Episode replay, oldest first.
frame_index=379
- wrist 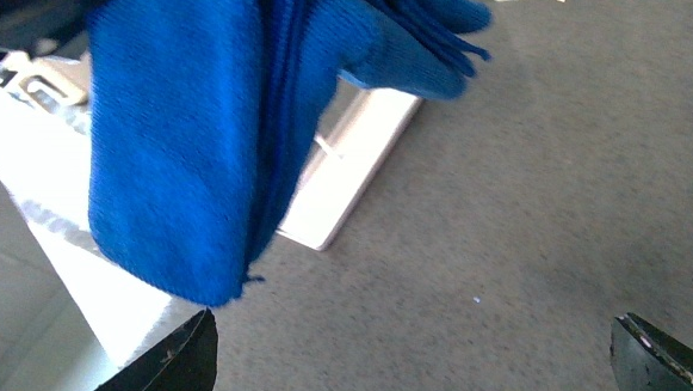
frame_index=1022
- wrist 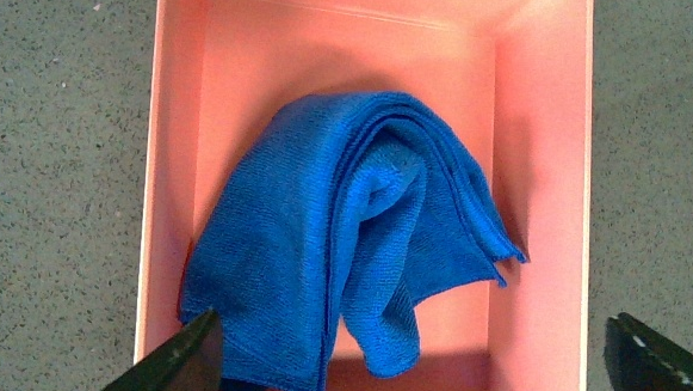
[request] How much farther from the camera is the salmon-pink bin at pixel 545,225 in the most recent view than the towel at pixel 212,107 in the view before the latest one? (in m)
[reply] 0.159 m
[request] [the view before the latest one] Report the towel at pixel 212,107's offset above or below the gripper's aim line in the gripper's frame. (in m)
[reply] 0.024 m up
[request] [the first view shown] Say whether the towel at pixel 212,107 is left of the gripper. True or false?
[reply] True
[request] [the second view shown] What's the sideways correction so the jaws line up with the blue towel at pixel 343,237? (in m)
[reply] 0.022 m left
